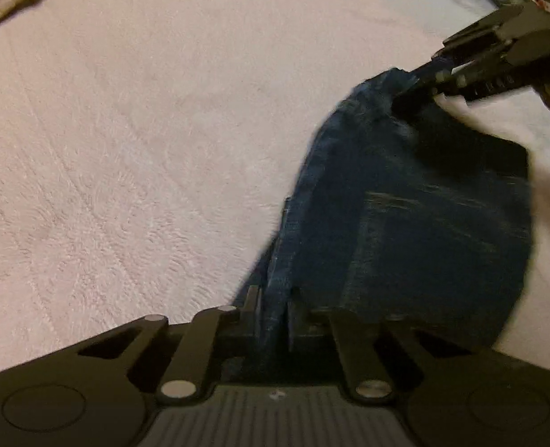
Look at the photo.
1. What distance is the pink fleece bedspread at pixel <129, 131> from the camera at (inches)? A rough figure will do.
approximately 8 in
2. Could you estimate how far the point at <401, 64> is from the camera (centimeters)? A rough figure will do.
approximately 28 cm
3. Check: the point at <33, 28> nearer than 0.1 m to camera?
no
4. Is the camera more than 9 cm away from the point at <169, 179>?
yes
